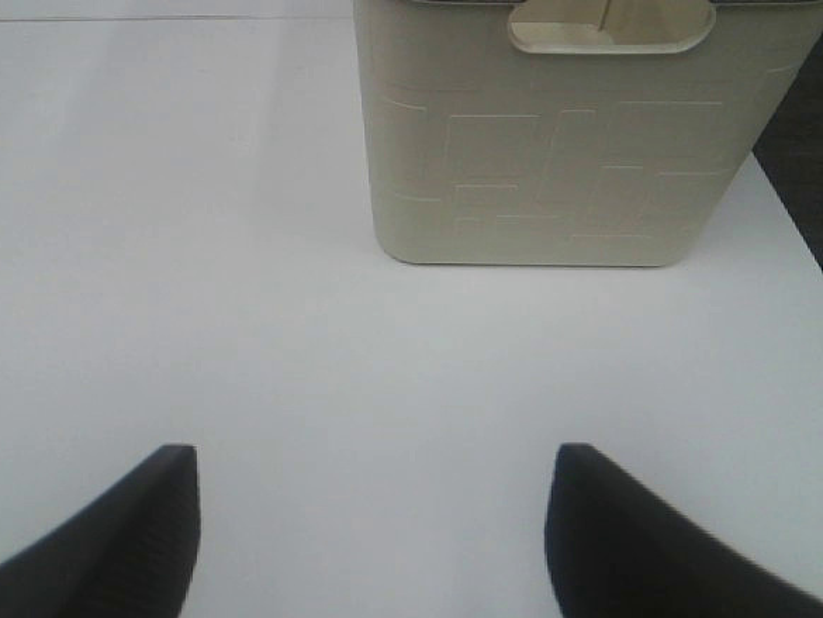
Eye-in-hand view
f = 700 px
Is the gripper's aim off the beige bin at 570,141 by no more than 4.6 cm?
No.

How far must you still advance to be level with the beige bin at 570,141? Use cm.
28.0 cm.

